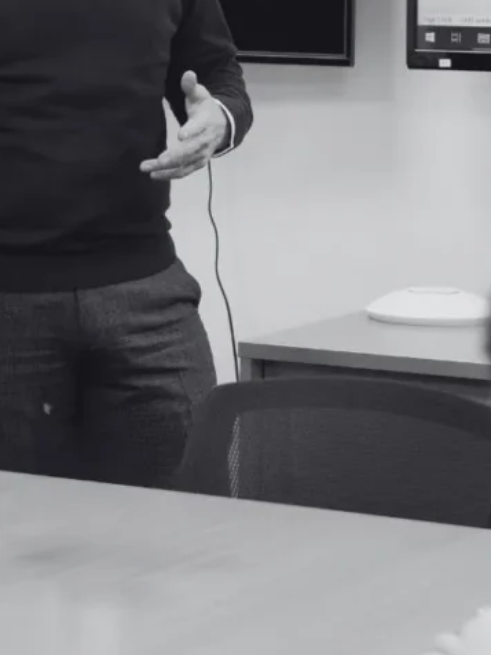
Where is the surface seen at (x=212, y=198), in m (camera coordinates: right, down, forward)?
(-0.07, -0.26, 7.36)

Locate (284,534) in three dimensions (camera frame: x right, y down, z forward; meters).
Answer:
(0.04, 0.22, 3.75)

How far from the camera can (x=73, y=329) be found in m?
5.11

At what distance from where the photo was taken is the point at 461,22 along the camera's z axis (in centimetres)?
664

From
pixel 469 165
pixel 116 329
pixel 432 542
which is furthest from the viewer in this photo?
pixel 469 165

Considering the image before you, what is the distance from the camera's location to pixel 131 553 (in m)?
3.60

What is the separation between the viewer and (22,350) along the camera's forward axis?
5102mm

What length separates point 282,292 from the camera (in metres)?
7.31

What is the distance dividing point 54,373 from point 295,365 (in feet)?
3.59

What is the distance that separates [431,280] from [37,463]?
81.1 inches

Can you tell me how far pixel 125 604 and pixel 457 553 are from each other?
0.47 m

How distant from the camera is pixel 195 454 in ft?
13.9

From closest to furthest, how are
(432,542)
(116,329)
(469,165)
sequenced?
(432,542)
(116,329)
(469,165)

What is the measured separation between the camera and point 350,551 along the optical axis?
3.63 meters

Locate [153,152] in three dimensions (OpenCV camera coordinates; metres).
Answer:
(-0.14, -0.26, 5.28)

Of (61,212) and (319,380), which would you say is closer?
(319,380)

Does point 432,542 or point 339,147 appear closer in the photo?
point 432,542

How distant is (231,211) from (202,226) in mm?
87

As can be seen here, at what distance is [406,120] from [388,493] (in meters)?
2.97

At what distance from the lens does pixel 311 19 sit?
6.88 m

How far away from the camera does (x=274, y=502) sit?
13.6 feet

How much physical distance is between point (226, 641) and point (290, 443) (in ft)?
3.78

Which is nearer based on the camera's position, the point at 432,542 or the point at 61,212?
the point at 432,542
